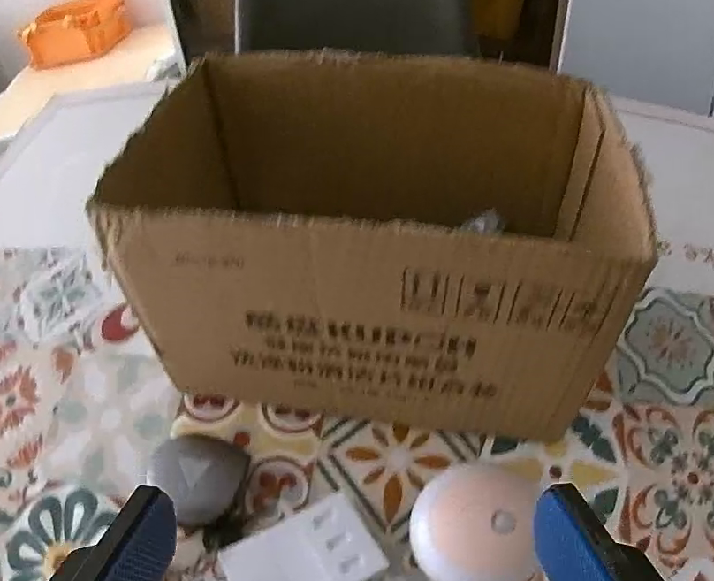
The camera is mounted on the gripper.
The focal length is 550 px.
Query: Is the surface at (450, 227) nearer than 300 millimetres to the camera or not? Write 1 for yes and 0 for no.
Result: 0
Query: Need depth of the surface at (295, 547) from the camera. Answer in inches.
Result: 9.7
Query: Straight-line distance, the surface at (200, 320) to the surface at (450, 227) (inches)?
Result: 7.5
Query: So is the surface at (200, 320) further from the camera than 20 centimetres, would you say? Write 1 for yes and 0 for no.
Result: 1
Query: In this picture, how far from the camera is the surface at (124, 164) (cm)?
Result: 23.8
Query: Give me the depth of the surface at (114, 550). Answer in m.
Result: 0.084
